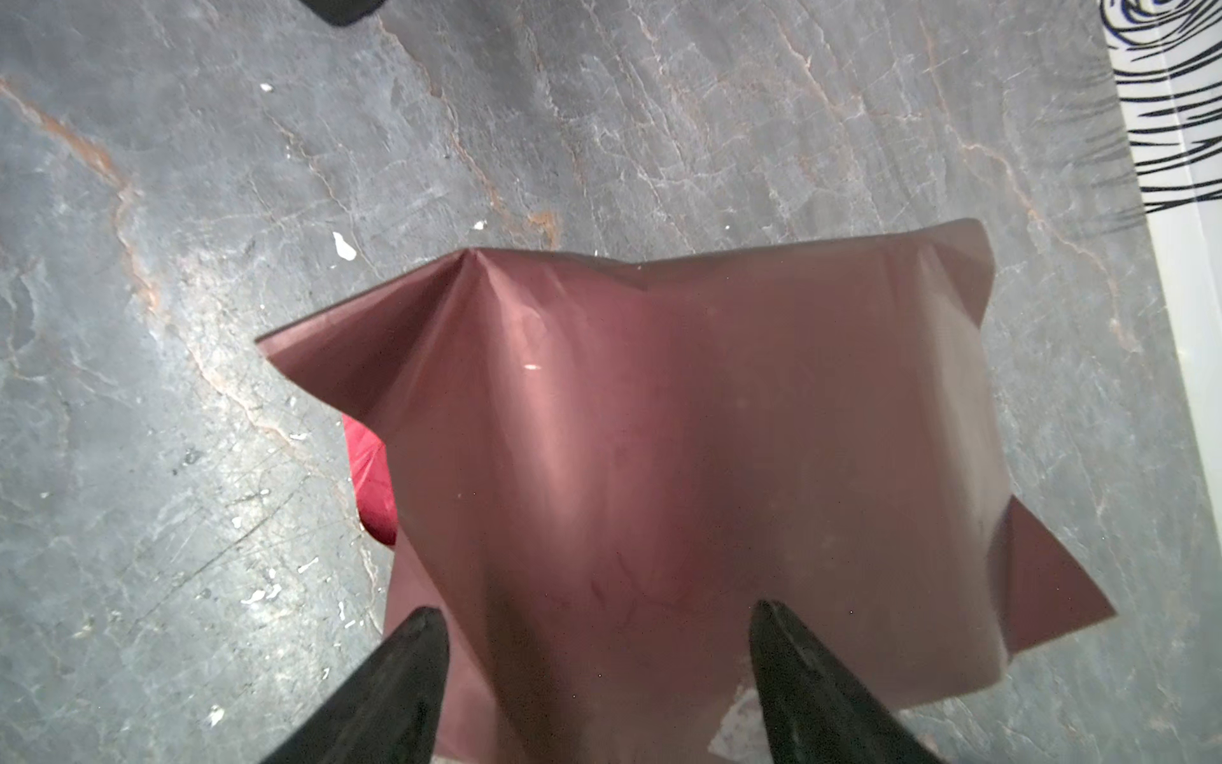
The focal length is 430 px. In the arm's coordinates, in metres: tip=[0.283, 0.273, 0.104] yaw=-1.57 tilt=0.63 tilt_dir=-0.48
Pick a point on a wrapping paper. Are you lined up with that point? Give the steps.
Wrapping paper: at (681, 438)
Where the gripper would land, going straight down: (588, 605)
Offset right in the image ≈ 0.024 m
Offset up in the image ≈ 0.037 m
Image right, in the arm's axes = (cos(yaw), sin(yaw)) = (cos(-1.57), sin(-1.57)) = (0.001, -1.000)
Image up, in the arm's axes = (-sin(yaw), cos(yaw)) = (1.000, 0.001)
Move = offset right * image right + offset up * image up = 0.024 * (0.001, -1.000) + 0.037 * (1.000, 0.001) = (0.037, -0.024) m
Goal = tip + move = (0.283, 0.273) + (0.037, -0.024) = (0.320, 0.249) m
Distance to move = sqrt(0.037^2 + (-0.024)^2) = 0.044 m
Lined up (within 0.02 m)? 0.044 >= 0.02, so no
